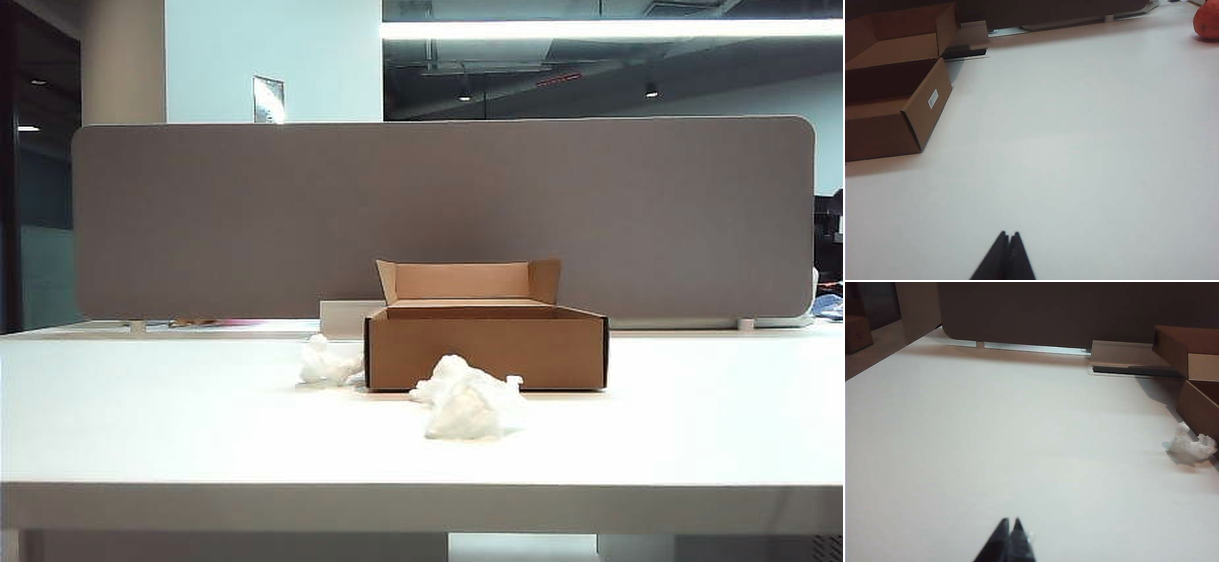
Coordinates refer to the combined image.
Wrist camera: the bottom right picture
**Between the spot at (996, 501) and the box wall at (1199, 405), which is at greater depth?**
box wall at (1199, 405)

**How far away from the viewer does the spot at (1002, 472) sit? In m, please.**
0.330

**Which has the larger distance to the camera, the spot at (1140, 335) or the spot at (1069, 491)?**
spot at (1140, 335)

